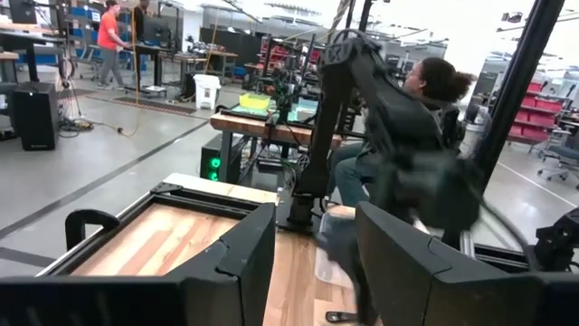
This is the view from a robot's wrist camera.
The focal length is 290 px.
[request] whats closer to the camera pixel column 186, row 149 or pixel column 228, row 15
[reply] pixel column 186, row 149
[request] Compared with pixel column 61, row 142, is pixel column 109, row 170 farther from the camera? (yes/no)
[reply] no
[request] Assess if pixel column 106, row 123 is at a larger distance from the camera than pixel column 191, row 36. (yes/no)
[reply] no
